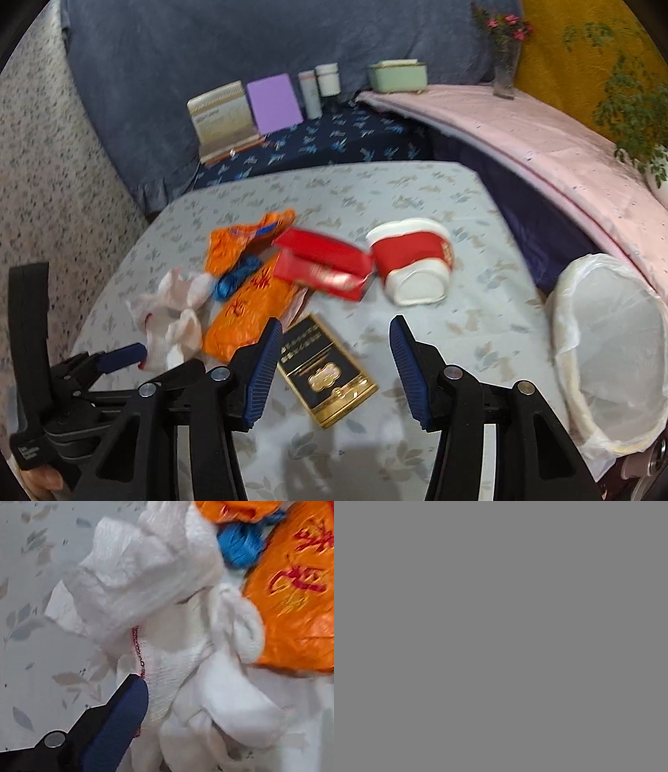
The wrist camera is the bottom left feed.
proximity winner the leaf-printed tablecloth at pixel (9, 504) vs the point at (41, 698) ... The point at (41, 698)
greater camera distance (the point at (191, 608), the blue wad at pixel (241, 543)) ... The blue wad at pixel (241, 543)
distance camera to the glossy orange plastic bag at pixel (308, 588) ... 15.7cm
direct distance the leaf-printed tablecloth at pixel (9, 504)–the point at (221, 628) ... 25.8cm
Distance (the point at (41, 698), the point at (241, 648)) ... 12.2cm
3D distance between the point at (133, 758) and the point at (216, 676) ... 6.2cm
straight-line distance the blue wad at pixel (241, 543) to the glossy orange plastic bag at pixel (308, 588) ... 5.1cm
